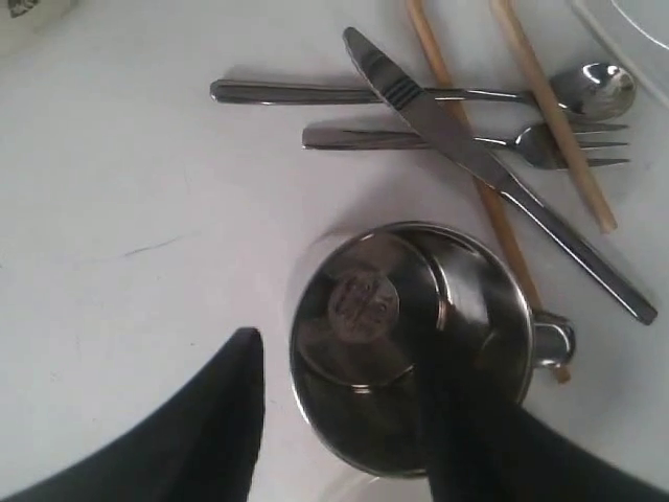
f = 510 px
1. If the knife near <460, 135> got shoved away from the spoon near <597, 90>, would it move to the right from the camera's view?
no
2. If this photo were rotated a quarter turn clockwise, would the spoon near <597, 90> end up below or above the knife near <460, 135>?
below
